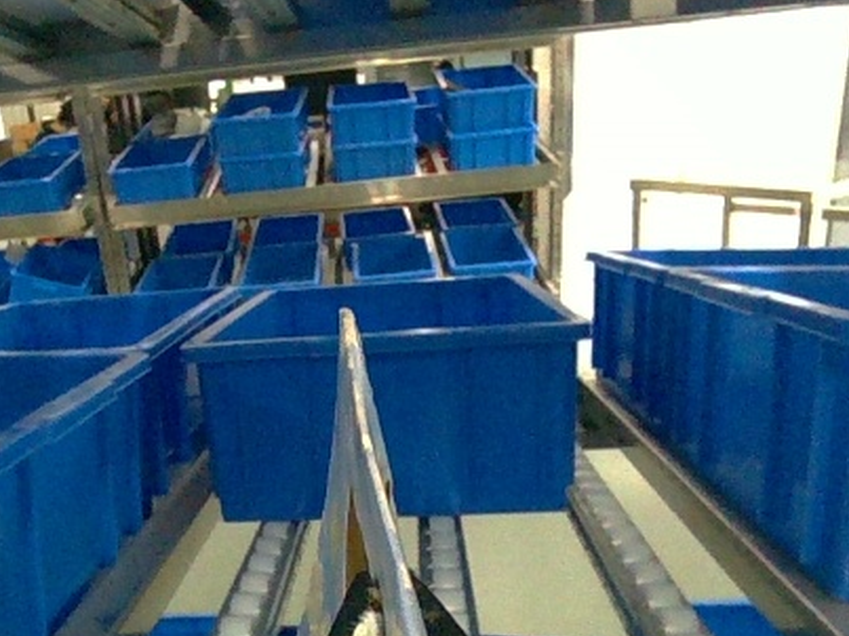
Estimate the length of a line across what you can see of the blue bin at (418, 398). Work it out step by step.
True size ≈ 31.9 cm
Edges: (208, 409), (576, 390)
Apparent size = √((576 - 208)² + (409 - 390)²) = 368 px
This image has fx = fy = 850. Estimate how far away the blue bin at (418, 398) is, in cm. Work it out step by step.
Depth = focal length × true size / apparent size = 850 × 31.9 / 368 = 73.7 cm
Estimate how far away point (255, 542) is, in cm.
75.4
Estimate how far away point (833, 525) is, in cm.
50.1
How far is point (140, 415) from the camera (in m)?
0.693
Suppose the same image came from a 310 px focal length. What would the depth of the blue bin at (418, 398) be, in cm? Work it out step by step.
Depth = focal length × true size / apparent size = 310 × 31.9 / 368 = 26.9 cm
